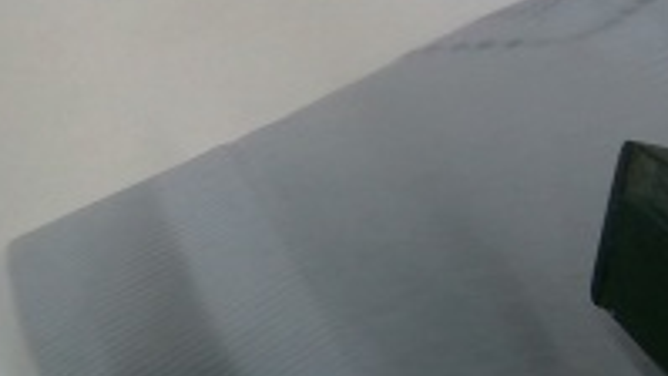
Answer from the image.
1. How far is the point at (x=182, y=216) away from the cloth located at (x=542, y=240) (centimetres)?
Just about 8.4 cm.
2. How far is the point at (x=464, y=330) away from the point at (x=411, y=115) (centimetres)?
Just about 5.9 cm.
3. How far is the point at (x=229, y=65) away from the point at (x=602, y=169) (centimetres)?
Just about 10.4 cm.
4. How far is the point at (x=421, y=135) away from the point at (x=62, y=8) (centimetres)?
Just about 12.8 cm.
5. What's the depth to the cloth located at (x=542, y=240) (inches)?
Roughly 6.7 in from the viewpoint.
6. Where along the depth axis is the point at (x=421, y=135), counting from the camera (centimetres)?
Approximately 18.8 cm.
